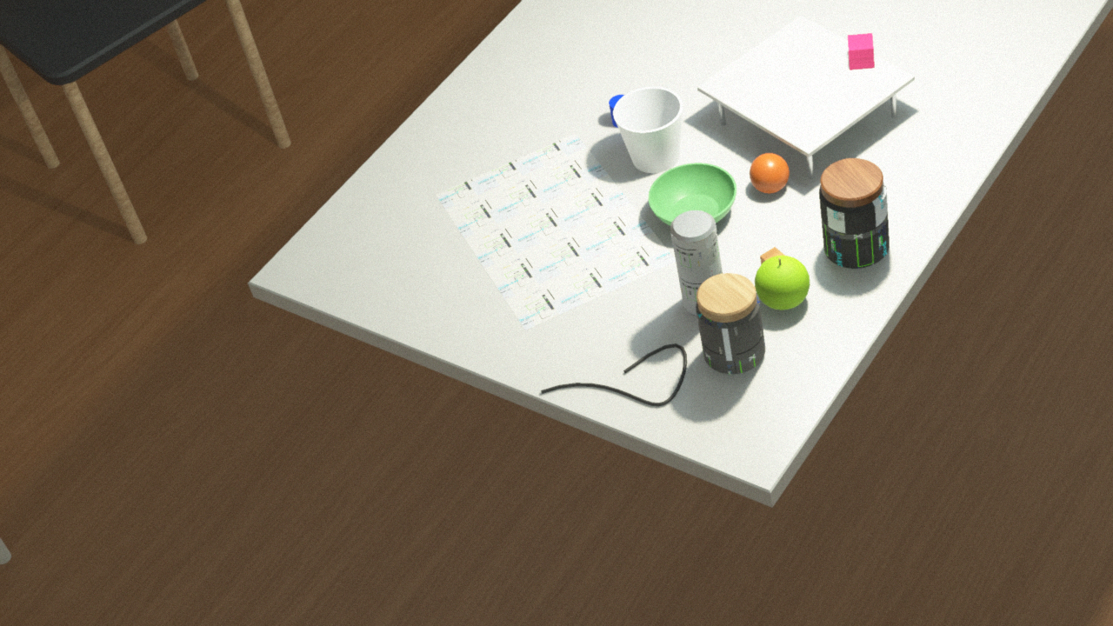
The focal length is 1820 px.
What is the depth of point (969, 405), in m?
3.14
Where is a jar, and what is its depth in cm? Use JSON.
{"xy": [730, 323], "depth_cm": 206.0}
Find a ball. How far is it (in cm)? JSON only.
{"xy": [769, 173], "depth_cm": 228.8}
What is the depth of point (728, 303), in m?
2.06
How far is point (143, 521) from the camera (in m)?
3.28
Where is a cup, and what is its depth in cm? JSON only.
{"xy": [650, 127], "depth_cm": 241.4}
